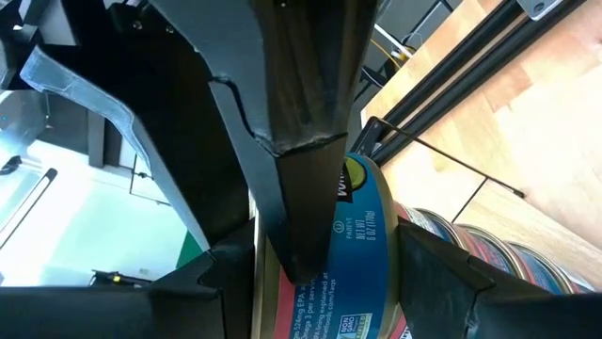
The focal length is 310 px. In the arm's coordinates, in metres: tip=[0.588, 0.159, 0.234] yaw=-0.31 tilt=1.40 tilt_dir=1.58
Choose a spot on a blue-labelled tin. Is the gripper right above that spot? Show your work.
Blue-labelled tin: pixel (362, 246)
Where the gripper would land: (331, 225)
Offset right in the picture ≈ 0.014 m
Offset up in the picture ≈ -0.018 m
Picture right, in the arm's axes = (cos(yaw), sin(yaw)) = (cos(-0.31), sin(-0.31)) = (0.952, -0.305)
Picture up, in the arm's axes = (-sin(yaw), cos(yaw)) = (0.305, 0.952)
Move = offset right * picture right + offset up * picture up = 0.014 * (0.952, -0.305) + (-0.018) * (0.305, 0.952) = (0.008, -0.021) m
Goal = tip + move = (0.588, 0.159) + (0.008, -0.021) = (0.596, 0.138) m
Length of the move = sqrt(0.008^2 + (-0.021)^2) = 0.022 m
Lined up (within 0.02 m)? 0.022 >= 0.02, so no
